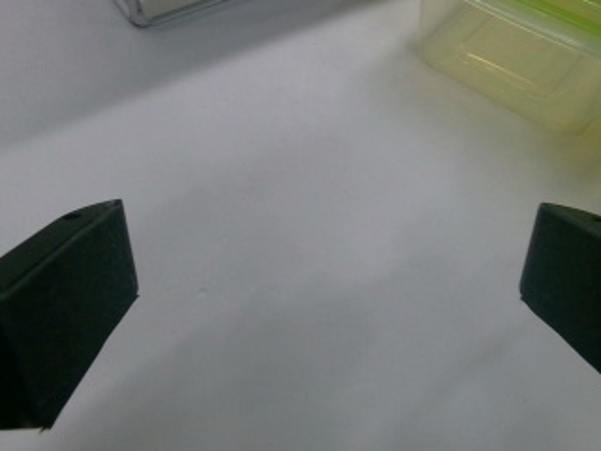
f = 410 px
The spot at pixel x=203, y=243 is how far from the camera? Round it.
About 15 cm
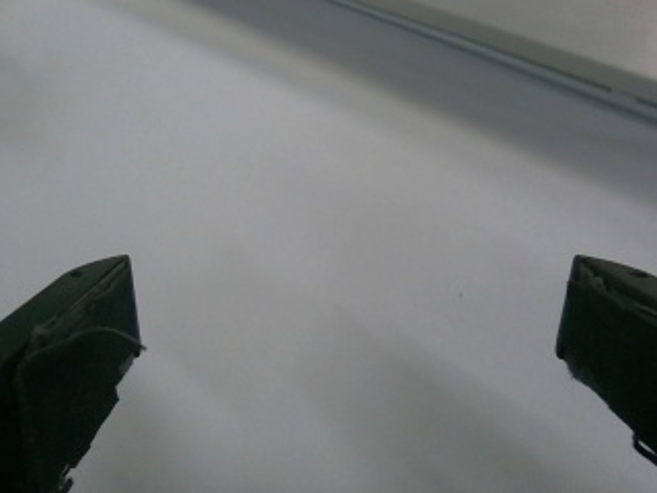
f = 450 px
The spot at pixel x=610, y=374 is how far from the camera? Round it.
About 8 cm
